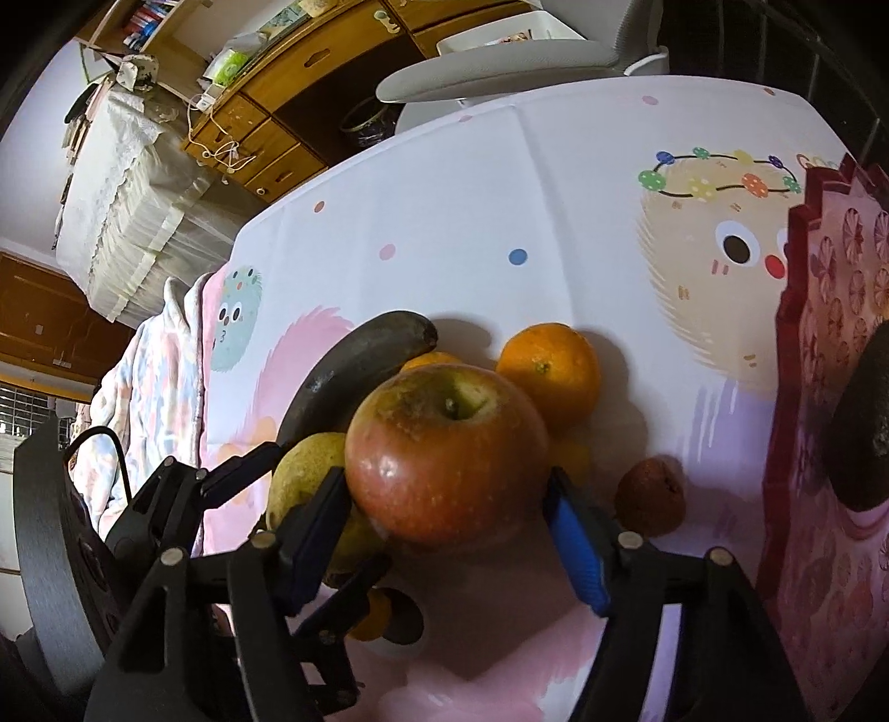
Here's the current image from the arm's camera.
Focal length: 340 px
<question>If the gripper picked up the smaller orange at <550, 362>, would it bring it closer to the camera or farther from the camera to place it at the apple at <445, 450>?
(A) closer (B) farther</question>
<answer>A</answer>
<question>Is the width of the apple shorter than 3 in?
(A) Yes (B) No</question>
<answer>A</answer>
